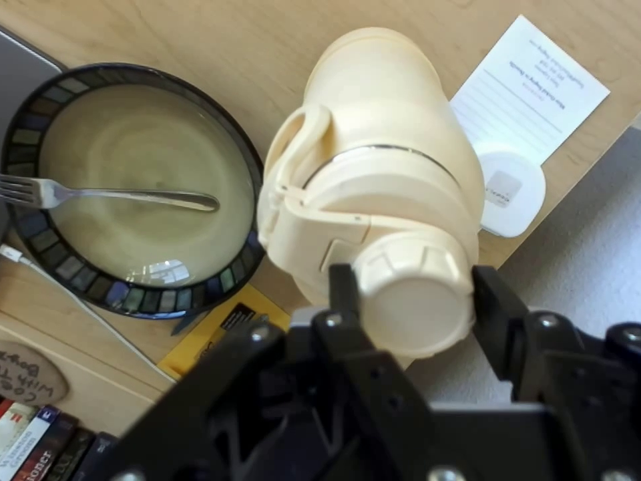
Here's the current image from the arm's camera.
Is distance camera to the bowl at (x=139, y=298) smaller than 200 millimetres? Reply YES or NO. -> NO
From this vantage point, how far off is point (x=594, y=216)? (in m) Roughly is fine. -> 0.50 metres
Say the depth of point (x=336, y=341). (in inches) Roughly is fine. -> 5 inches
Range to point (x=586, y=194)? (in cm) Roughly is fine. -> 52 centimetres
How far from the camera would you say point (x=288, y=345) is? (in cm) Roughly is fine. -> 12 centimetres
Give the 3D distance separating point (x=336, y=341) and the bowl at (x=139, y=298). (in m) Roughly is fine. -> 0.33 metres
